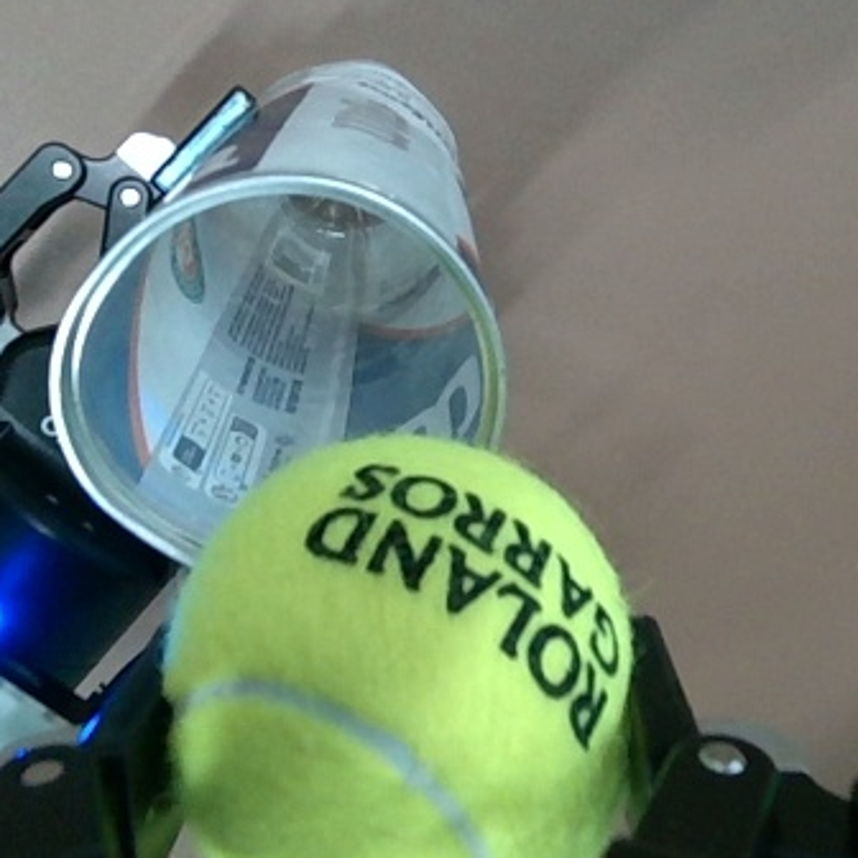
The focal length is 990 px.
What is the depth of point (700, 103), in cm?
36.9
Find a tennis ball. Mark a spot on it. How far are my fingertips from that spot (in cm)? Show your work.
Where the fingertips would meet: pixel (408, 657), depth ~ 16.4 cm
Tennis ball: pixel (402, 637), depth ~ 12.3 cm
Forward = object depth - fingertip depth = 12.3 - 16.4 = -4.1 cm
Right of the fingertips ~ 0.2 cm
Down from the fingertips ~ -1.8 cm
Total distance = sqrt(forward**2 + right**2 + down**2) = sqrt((-4.1)**2 + 0.2**2 + (-1.8)**2) = 4.5 cm
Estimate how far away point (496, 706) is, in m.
0.121
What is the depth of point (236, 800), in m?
0.122
